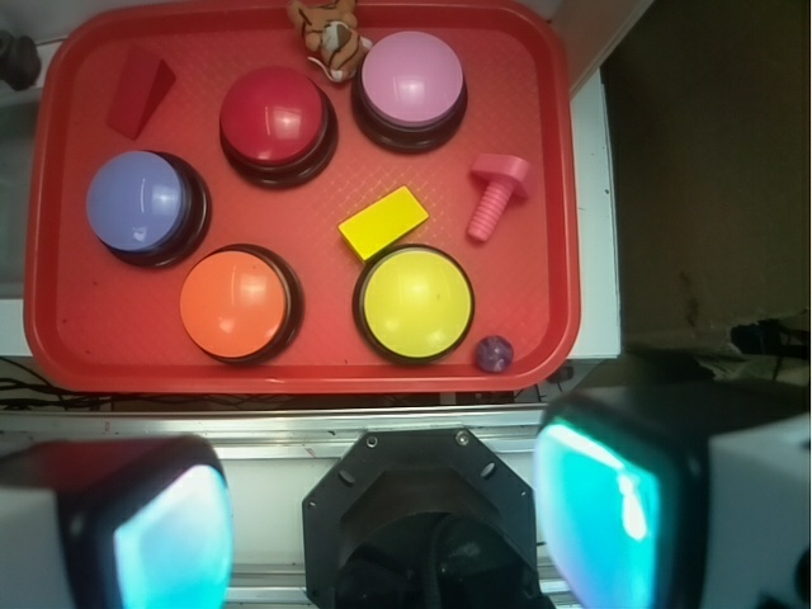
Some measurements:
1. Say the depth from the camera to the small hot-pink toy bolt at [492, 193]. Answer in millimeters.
Depth: 295 millimeters.
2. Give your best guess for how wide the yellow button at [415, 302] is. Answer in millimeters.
Roughly 77 millimeters.
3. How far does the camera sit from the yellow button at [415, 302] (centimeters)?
27.9 centimeters.
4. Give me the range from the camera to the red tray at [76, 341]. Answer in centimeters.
It's roughly 30.0 centimeters from the lens.
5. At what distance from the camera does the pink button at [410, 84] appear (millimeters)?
The depth is 289 millimeters.
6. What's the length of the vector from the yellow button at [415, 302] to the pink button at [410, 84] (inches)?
It comes to 6.1 inches.
